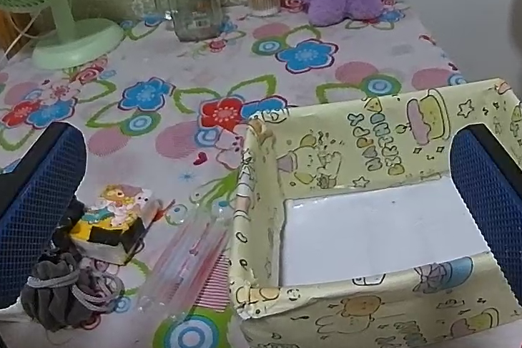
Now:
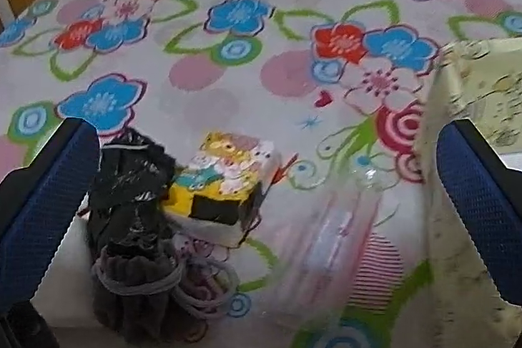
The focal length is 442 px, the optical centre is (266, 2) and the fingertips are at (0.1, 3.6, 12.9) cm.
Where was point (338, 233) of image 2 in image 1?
[188, 252]
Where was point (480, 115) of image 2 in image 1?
[296, 165]
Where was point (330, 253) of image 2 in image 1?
[179, 266]
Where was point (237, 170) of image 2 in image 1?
[123, 210]
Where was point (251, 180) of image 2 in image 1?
[132, 216]
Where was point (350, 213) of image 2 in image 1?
[199, 238]
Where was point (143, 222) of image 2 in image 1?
[55, 243]
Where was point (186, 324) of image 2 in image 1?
[84, 315]
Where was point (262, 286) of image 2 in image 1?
[138, 291]
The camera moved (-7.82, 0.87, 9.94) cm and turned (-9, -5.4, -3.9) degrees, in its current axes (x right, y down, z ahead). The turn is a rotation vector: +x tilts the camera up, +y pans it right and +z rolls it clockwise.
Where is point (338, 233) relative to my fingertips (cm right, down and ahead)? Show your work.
In image 1: (188, 252)
Lens distortion: too large to triangulate
Depth by eye ≈ 21.3 cm
Right of the camera ≈ 3.9 cm
Down from the camera ≈ 12.5 cm
From the fingertips = (right, down, depth) - fingertips = (3.9, 12.5, 21.3) - (0.1, 3.6, 12.9) = (3.8, 8.9, 8.4) cm
Between the fingers? no
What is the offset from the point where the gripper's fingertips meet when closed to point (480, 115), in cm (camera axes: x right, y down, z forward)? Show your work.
In image 1: (296, 165)
Lens distortion: too large to triangulate
Depth by eye ≈ 22.9 cm
Right of the camera ≈ 12.4 cm
Down from the camera ≈ 6.6 cm
From the fingertips = (right, down, depth) - fingertips = (12.4, 6.6, 22.9) - (0.1, 3.6, 12.9) = (12.3, 3.0, 10.0) cm
Between the fingers? no
